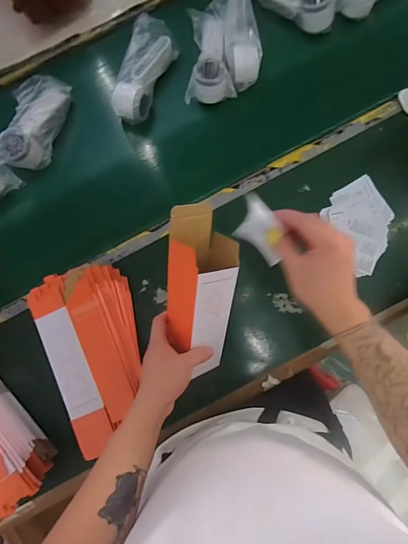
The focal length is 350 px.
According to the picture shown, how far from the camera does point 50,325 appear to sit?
0.580m

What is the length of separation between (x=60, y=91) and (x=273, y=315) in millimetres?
568

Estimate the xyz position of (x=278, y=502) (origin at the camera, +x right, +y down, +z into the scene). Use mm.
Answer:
(56, 174, 263)

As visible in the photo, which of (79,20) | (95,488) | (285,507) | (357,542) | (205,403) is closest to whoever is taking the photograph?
(357,542)

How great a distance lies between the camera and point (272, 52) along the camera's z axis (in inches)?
27.85

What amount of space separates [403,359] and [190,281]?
24.7cm

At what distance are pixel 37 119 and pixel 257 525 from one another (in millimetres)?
686

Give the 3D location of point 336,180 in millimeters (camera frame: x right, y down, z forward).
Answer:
(241, -166, 631)

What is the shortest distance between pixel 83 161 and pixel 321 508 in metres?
0.703

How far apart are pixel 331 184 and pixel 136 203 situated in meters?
0.413

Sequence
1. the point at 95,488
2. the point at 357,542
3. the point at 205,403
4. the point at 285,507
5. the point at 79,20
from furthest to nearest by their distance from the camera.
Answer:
the point at 79,20 > the point at 205,403 > the point at 95,488 > the point at 285,507 > the point at 357,542

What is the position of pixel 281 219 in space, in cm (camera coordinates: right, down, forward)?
(9.1, -6.2, 40.7)

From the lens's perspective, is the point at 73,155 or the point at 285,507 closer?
the point at 285,507

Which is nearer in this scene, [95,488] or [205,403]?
[95,488]

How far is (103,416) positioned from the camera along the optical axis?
22.31 inches

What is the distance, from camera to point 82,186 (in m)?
0.730

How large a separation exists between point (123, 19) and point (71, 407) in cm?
72.9

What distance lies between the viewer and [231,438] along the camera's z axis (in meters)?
0.398

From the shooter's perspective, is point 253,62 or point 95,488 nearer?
point 95,488

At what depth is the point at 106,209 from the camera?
757 millimetres

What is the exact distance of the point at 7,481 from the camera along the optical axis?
1.710 ft

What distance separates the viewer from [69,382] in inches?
22.65

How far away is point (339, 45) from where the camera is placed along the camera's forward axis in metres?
0.683
